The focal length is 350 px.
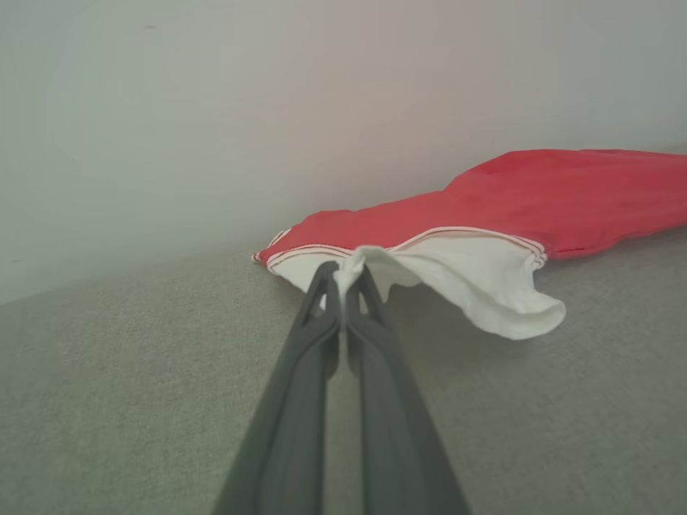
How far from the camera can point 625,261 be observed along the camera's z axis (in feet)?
0.74

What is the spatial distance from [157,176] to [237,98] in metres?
0.14

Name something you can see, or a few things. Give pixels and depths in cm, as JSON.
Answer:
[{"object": "garment", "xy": [580, 192], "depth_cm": 28.5}, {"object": "pale wall", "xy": [185, 107], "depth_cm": 39.1}]

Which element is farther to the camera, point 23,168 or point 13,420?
point 23,168

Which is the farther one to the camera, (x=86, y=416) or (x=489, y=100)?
(x=489, y=100)

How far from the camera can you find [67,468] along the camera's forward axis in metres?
0.17

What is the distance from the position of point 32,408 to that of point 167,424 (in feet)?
0.30

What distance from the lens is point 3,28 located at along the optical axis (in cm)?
31.7

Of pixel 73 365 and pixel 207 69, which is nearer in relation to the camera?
pixel 73 365

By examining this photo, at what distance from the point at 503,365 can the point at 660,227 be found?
0.18 metres

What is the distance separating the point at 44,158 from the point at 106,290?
0.22m

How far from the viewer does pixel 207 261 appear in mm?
307

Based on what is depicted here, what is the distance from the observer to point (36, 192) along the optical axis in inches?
16.34

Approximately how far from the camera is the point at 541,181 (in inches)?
12.13

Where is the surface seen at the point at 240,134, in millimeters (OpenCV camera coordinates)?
(-122, -148, 419)

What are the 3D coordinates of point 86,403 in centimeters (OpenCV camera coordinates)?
(-14.3, 8.1, 19.9)

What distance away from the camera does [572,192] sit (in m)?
0.29

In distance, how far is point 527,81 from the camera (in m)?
0.45
